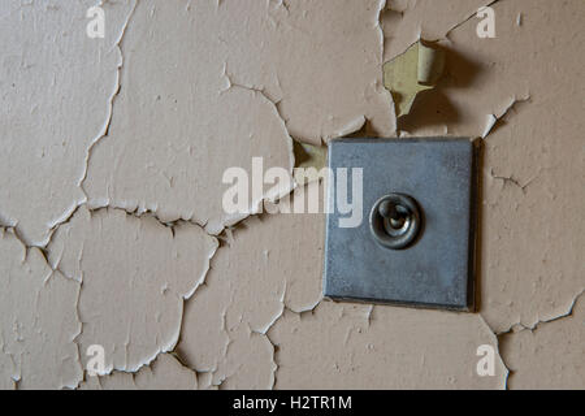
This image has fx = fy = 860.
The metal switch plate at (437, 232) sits 45.3 centimetres from the camera.
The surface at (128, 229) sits 52.0 centimetres from the camera.
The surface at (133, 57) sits 51.7 centimetres from the camera.
